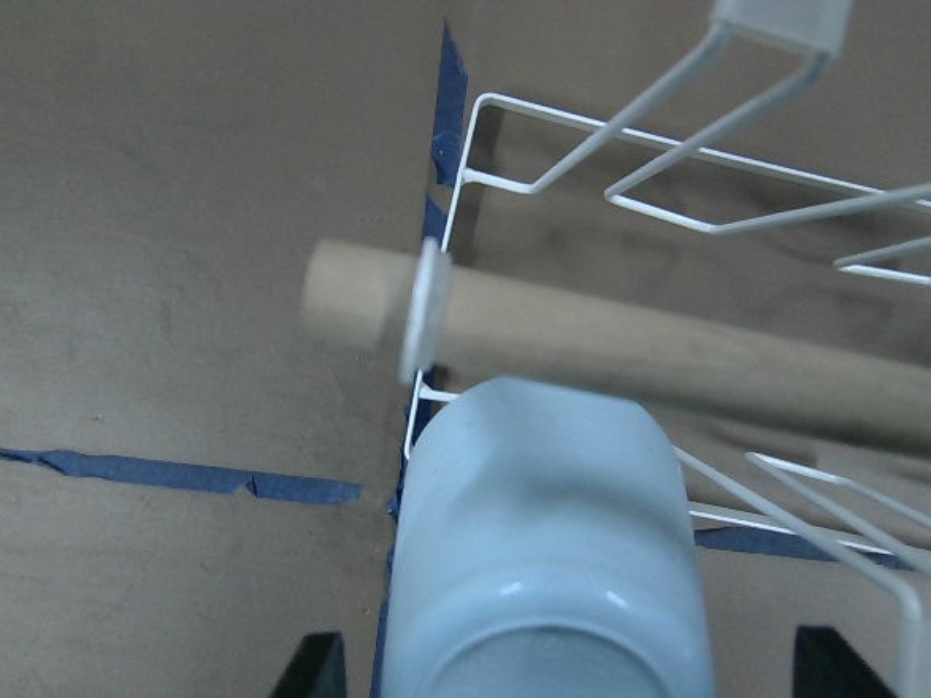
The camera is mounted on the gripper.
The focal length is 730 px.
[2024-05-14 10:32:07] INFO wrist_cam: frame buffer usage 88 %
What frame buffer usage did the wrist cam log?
88 %
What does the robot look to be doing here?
It looks to be handling a cup at a white wire rack, maybe hanging it up or taking it off.
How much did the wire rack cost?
Can't tell, nothing in the photo shows what the rack cost.
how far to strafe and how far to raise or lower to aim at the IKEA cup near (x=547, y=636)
Left by 0.2 in / up by 0.9 in
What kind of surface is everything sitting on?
A flat brownish-grey surface with strips of blue tape stuck on it.
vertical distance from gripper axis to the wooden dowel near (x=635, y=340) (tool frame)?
Up by 2.8 in
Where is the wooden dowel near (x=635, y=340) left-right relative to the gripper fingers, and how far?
Right by 0.2 in
